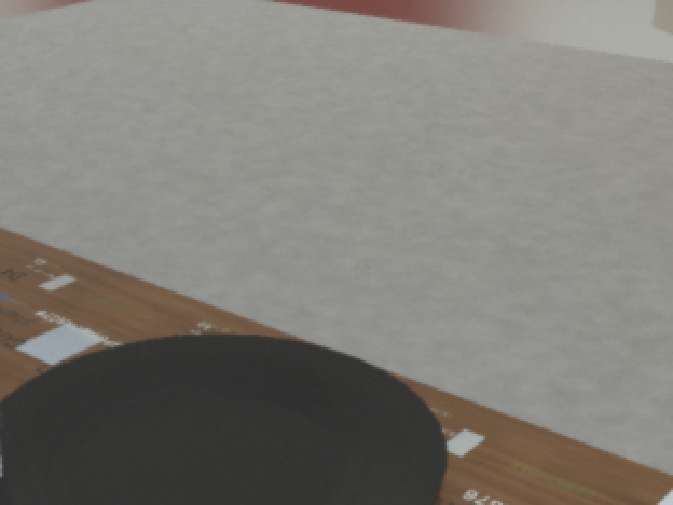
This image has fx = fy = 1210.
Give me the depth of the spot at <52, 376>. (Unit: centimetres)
68.5 cm

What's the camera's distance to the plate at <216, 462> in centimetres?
62.8 cm

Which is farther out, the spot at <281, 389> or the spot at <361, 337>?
the spot at <361, 337>

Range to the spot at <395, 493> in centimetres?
59.0 cm

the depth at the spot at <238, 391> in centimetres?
69.6 cm

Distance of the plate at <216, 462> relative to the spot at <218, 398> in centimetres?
6.8 cm

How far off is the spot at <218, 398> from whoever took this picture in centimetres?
69.1 cm

